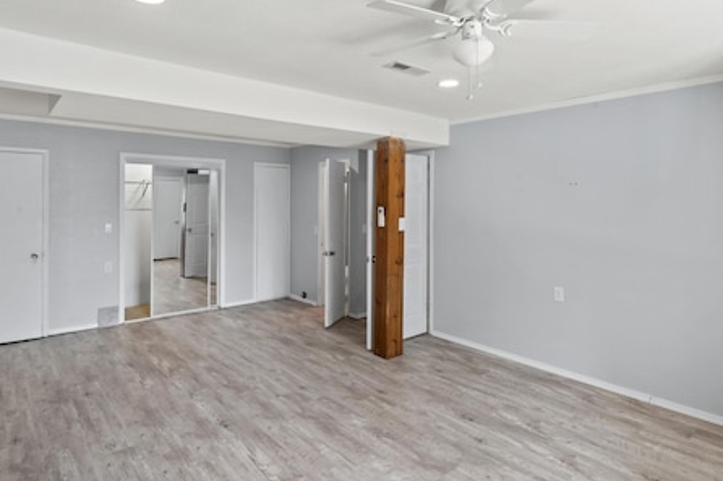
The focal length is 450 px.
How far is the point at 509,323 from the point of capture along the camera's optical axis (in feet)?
14.4

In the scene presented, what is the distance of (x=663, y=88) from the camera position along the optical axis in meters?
3.28

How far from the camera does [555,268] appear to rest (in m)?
4.03

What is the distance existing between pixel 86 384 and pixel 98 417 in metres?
0.66

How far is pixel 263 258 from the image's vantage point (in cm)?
661

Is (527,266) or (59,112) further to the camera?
(527,266)

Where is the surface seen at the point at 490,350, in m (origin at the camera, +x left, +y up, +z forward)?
(-1.29, -1.08, 4.57)

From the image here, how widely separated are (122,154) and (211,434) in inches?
143

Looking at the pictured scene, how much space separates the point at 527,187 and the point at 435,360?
1.86m

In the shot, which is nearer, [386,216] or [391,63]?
[391,63]

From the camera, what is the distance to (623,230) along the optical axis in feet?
11.8

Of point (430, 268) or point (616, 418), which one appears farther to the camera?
point (430, 268)

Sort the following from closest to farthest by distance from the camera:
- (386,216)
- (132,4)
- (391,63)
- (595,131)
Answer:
1. (132,4)
2. (391,63)
3. (595,131)
4. (386,216)

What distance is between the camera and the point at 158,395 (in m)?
3.55

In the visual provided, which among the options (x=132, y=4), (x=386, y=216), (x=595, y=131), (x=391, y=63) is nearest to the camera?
(x=132, y=4)

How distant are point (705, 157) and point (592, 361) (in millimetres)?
1810

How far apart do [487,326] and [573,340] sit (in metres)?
0.86

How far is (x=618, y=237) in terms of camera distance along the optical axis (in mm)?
3629

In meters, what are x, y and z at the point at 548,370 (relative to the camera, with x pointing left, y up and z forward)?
(-1.68, -1.15, 4.12)

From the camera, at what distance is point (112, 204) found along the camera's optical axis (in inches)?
203

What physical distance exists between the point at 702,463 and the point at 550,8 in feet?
8.95

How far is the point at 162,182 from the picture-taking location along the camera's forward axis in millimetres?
9412

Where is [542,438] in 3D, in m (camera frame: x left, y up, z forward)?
(-1.17, -1.27, 3.02)
